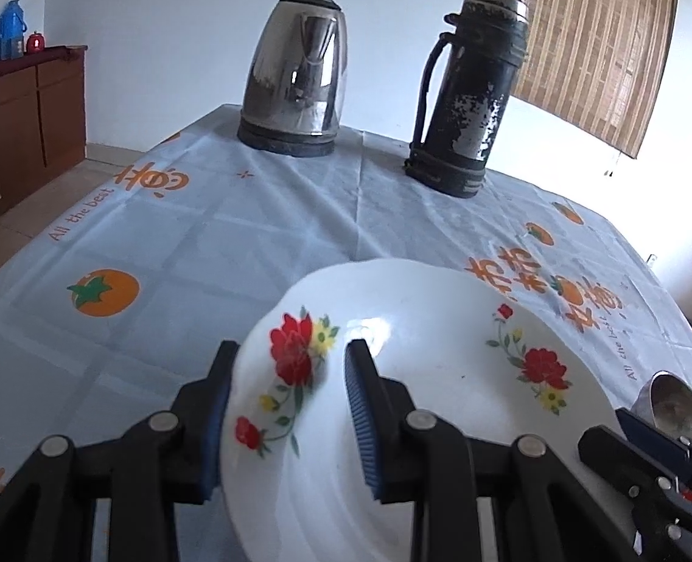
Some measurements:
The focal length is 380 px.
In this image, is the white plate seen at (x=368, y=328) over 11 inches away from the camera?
no

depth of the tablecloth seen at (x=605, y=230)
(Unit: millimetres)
About 692 millimetres.

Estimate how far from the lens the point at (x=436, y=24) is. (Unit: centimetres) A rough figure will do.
Depth: 139 centimetres.

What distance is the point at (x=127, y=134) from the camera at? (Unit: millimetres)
The camera is 1848 millimetres from the point at (x=127, y=134).

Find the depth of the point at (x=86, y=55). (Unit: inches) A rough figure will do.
60 inches from the camera.

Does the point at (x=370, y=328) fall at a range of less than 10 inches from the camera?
yes

